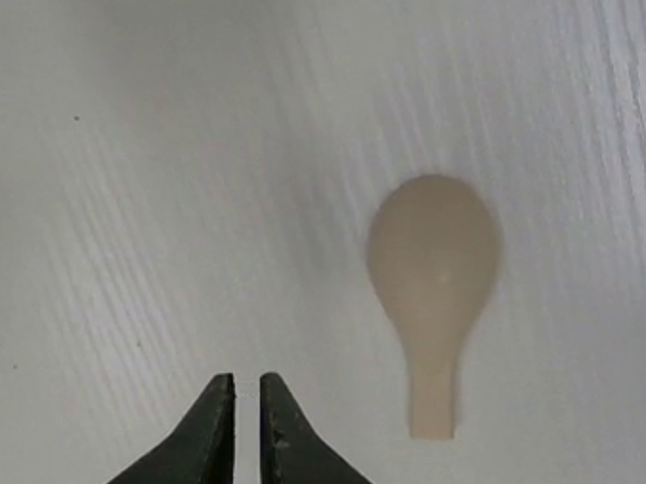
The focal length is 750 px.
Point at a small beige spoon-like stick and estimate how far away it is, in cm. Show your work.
Location: (434, 240)
Edges: (433, 176), (433, 439)
Size in the image = 439 - 176 = 263 px
Physical size: about 7.8 cm
Distance from the camera = focal length * physical size / size in the image = 750 * 7.8 / 263 = 22.2 cm
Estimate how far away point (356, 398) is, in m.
0.225
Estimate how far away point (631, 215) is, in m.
0.190
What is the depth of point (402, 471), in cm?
22.9
